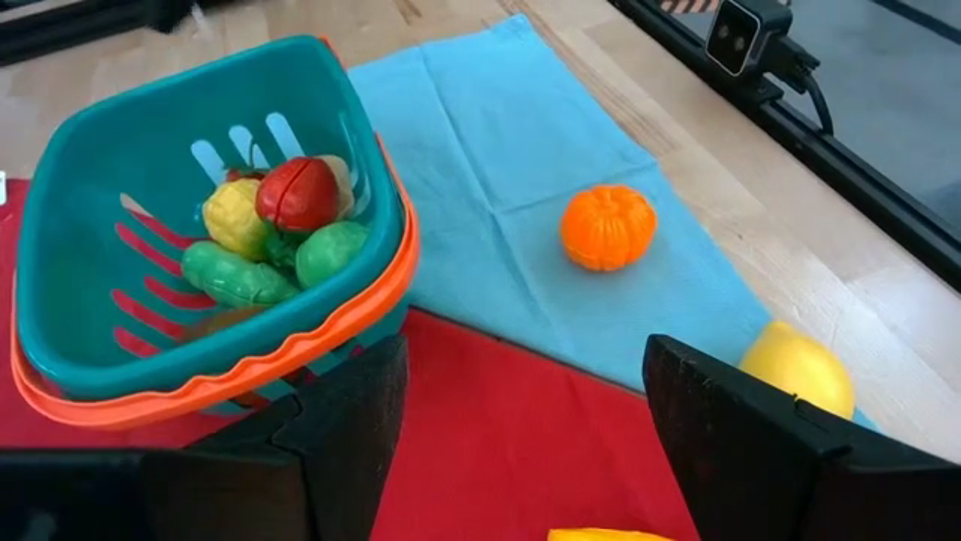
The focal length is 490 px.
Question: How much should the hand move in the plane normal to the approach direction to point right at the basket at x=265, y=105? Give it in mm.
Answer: 164 mm to the left; 52 mm up

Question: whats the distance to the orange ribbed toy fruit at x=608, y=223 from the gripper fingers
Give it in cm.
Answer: 16.9 cm

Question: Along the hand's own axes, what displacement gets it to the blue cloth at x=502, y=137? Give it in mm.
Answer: 2 mm to the right; 28 mm up; 287 mm forward

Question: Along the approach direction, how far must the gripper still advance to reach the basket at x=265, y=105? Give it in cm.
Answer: 25.9 cm

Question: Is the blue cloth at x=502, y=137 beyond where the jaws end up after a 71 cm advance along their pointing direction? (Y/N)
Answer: N

